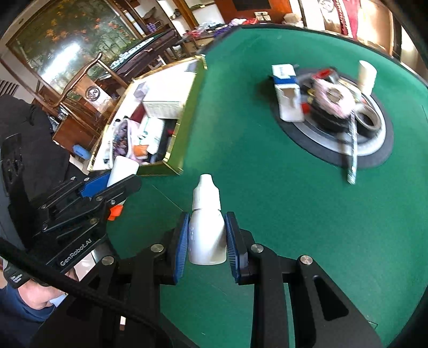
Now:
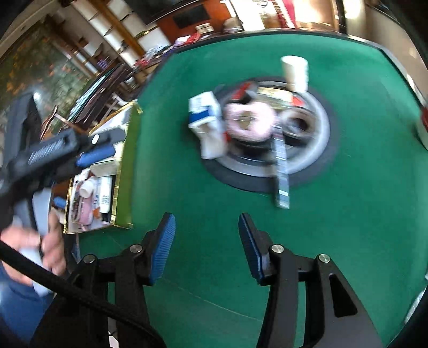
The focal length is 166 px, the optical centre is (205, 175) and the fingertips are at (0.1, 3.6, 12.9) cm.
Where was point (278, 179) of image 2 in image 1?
[352, 157]
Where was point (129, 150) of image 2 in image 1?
[192, 97]
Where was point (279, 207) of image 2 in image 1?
[349, 182]
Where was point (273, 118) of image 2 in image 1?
[354, 103]
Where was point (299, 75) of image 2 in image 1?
[369, 79]
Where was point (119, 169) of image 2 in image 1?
[182, 112]
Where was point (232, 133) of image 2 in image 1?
[322, 103]
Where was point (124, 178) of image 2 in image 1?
[184, 121]
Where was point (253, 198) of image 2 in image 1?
[326, 167]
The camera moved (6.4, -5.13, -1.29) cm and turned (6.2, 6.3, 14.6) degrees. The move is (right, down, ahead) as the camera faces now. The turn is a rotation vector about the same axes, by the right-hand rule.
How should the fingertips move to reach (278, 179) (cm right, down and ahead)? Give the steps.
In image 1: (352, 157)
Lens distortion: too large to triangulate
Depth by eye ≈ 18.2 cm
Right of the camera ≈ 8.6 cm
Down from the camera ≈ 0.4 cm
From the fingertips = (right, down, depth) - fingertips = (8.6, 0.4, 18.2) - (0.1, 3.6, 12.9) = (8.5, -3.2, 5.3) cm
Would the fingertips close on that exact spot? no
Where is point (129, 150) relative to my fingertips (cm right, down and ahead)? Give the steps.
In image 1: (192, 97)
Lens distortion: too large to triangulate
Depth by eye ≈ 29.8 cm
Right of the camera ≈ -14.9 cm
Down from the camera ≈ -4.9 cm
From the fingertips = (right, down, depth) - fingertips = (-14.9, -4.9, 29.8) - (0.1, 3.6, 12.9) = (-15.0, -8.5, 16.9) cm
Would the fingertips close on that exact spot? no
